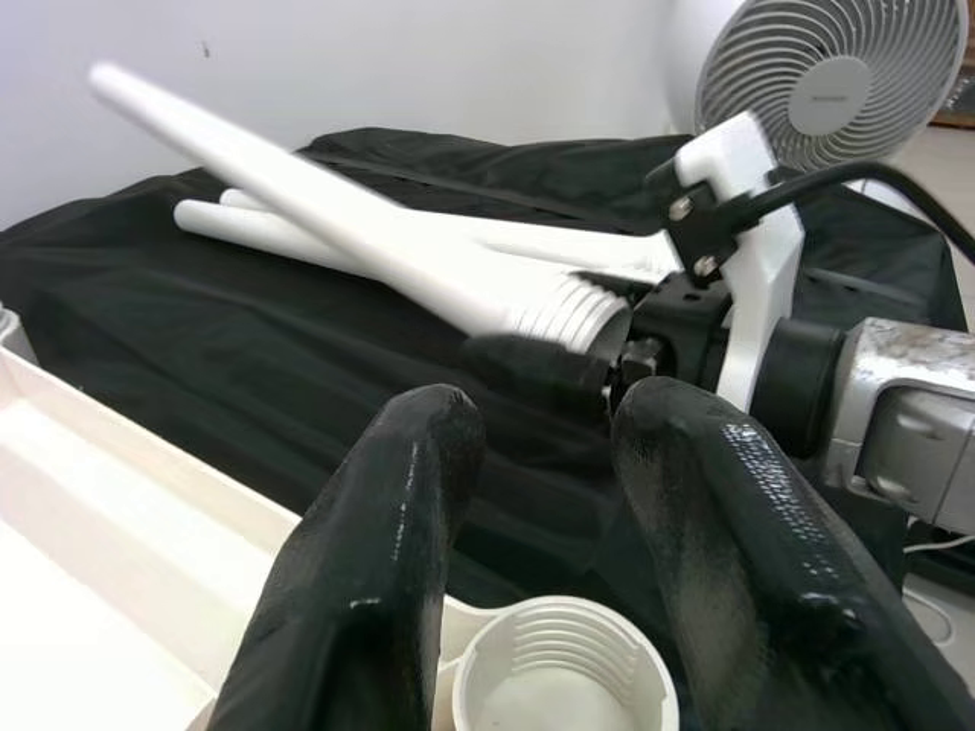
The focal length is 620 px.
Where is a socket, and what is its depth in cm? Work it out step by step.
Pixel: (564, 708)
Endpoints: (456, 663), (663, 663)
Size in pixels = 663 − 456 = 207 px
Real size ≈ 5.9 cm
Distance from the camera = focal length × real size ÷ size in pixels = 620 × 5.9 ÷ 207 = 17.7 cm
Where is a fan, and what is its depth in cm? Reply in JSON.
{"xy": [831, 78], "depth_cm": 52.3}
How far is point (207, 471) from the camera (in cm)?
23.8
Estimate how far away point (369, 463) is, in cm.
7.2
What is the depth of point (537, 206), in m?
0.513
